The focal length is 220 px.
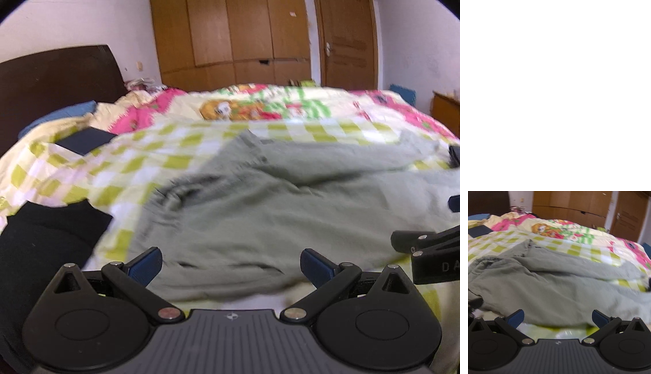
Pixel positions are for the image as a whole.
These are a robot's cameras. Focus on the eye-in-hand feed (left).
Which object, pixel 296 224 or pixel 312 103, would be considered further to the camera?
pixel 312 103

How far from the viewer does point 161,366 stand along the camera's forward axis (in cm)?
3.8

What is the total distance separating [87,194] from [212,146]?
0.948ft

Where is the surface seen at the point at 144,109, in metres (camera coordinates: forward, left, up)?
(0.846, 0.391, 0.409)

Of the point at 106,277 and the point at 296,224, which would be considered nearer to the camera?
the point at 106,277

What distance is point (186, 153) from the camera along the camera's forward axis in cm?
46.3

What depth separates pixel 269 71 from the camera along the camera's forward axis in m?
1.969

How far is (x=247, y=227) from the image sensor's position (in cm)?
25.6

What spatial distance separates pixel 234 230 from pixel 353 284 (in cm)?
18.4

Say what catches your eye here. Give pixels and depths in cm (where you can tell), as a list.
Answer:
- dark headboard (57,75)
- blue pillow (72,111): 65.9 cm
- blanket (115,161): 48.2 cm
- pants (259,201): 29.0 cm
- brown door (348,43): 198.7 cm
- black cloth (49,230): 22.5 cm

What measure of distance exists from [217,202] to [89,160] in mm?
451

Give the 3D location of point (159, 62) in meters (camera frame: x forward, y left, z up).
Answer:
(1.978, 0.814, 1.567)

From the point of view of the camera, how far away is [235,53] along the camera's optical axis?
187.9 centimetres

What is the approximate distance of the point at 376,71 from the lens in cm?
213.5

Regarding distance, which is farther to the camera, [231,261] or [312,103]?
[312,103]

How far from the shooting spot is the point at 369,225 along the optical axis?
238 mm

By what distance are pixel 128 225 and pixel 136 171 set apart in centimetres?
16.9

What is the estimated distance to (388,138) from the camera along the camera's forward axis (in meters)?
0.470
